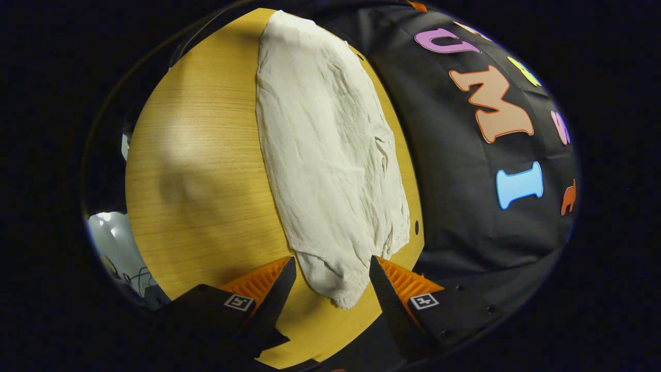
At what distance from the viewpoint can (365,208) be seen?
22.7 centimetres

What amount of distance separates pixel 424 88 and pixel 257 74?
2.409ft

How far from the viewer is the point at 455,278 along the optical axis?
49.9 cm

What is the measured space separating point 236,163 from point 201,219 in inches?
2.29

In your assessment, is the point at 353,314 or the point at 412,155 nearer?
the point at 353,314

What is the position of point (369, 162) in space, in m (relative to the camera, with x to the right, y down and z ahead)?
(0.056, -0.046, 0.238)

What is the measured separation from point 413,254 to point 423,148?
0.48 metres

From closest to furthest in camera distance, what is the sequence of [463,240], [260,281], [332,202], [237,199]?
[260,281] < [237,199] < [332,202] < [463,240]

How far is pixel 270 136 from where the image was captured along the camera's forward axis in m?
0.14

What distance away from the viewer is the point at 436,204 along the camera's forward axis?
0.59 meters

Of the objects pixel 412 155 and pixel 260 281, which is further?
pixel 412 155

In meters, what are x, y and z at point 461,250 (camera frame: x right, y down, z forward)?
(0.563, 0.297, 0.515)

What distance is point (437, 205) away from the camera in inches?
23.26

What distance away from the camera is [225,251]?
0.10 m

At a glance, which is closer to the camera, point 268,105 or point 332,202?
point 268,105

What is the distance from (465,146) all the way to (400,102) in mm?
374

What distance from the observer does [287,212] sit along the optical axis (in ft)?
0.47

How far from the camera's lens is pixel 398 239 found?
1.035 ft

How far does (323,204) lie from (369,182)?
0.302 feet

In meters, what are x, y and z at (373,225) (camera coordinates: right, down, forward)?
(0.060, 0.057, 0.231)

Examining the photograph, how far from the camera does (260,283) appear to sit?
8.8 centimetres

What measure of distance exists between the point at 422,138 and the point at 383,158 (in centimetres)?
40.9

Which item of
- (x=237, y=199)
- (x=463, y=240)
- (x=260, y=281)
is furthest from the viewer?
(x=463, y=240)
